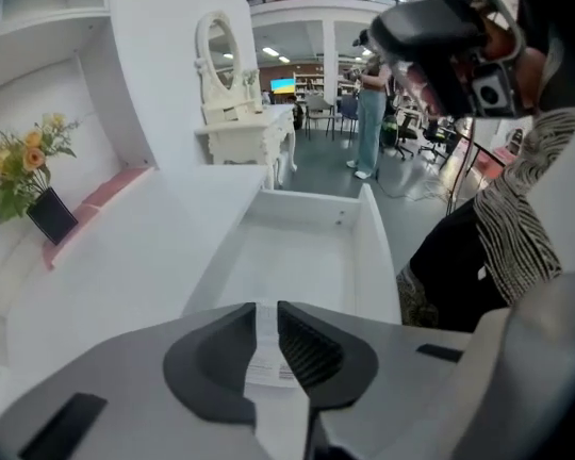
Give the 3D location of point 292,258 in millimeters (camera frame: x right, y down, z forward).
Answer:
(11, 60, 337)

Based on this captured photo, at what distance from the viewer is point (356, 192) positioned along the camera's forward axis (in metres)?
1.581

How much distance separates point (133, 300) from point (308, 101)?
3482 mm

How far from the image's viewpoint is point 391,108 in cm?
132.0

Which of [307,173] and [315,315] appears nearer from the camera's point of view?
[315,315]

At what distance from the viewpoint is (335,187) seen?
5.325ft

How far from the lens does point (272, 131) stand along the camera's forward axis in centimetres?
87.1

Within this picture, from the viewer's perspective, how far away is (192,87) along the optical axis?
0.647 meters

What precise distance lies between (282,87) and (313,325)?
6.291 m

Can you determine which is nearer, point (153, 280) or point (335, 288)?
point (153, 280)

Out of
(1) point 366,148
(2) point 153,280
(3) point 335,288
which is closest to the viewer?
(2) point 153,280

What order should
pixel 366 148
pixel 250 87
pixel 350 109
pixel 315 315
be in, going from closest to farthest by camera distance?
pixel 315 315 → pixel 250 87 → pixel 366 148 → pixel 350 109

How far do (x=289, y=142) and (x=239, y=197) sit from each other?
5.205 feet

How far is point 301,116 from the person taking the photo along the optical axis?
291.0 cm

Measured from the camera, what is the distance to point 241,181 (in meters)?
0.323

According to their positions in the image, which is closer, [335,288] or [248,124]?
[335,288]

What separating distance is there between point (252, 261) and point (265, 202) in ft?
0.504

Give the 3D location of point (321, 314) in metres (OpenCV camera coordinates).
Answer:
(0.020, 0.048, 0.086)

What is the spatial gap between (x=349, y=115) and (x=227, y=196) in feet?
10.673

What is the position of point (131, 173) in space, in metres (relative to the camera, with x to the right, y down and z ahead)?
(-0.514, -0.193, 0.372)

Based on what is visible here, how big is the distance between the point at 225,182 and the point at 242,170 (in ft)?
0.191

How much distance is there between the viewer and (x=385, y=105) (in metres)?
1.327

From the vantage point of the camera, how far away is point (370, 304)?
0.727 ft
